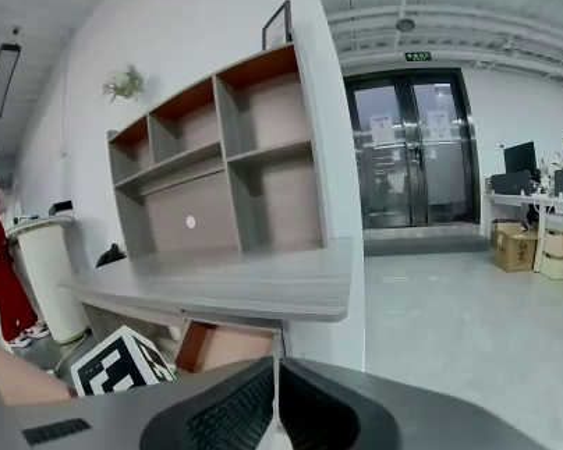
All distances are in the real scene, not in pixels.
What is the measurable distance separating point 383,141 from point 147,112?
377.6cm

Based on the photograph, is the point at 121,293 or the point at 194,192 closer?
the point at 121,293

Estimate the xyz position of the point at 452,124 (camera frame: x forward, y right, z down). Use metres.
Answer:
(3.079, 3.044, -1.868)

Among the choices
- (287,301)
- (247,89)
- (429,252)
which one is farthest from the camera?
(429,252)

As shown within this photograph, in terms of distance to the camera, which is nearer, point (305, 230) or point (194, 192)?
point (305, 230)

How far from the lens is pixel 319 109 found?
28.36 inches

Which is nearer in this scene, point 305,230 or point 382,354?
point 305,230

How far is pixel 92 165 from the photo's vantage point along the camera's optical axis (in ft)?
4.143

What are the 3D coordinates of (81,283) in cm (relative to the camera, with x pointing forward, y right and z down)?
(59.1, -76.1, 20.3)

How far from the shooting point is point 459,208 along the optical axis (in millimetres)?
3253

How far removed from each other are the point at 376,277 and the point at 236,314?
2829 millimetres

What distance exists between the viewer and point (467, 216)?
321.0 centimetres

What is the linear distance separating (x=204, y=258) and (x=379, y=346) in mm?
1510

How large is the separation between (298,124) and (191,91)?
0.449 metres

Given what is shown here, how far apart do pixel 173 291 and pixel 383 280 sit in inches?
108.95

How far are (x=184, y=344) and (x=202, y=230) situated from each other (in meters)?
0.642

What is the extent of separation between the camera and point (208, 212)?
0.947 m

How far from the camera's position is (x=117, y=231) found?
1244 mm

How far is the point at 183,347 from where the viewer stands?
404 millimetres

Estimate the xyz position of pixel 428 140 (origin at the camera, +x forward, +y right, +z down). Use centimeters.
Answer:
(327.5, 260.9, -156.6)

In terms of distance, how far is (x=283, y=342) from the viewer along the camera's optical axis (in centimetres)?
33.3

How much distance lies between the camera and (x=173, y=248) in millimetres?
1080

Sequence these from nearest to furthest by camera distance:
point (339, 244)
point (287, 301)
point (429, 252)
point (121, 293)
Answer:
point (287, 301), point (121, 293), point (339, 244), point (429, 252)
